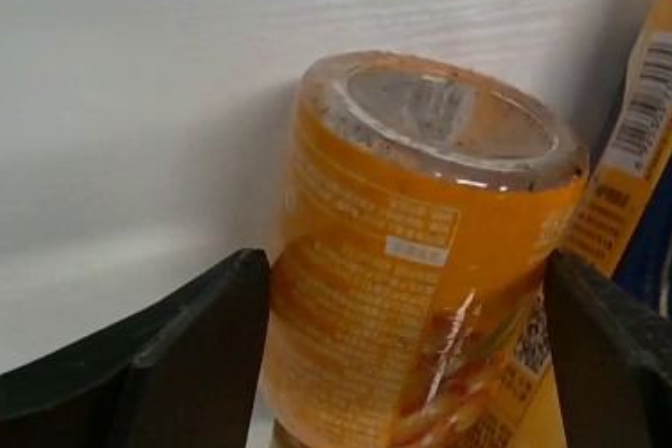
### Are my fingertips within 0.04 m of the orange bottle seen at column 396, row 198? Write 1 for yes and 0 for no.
1

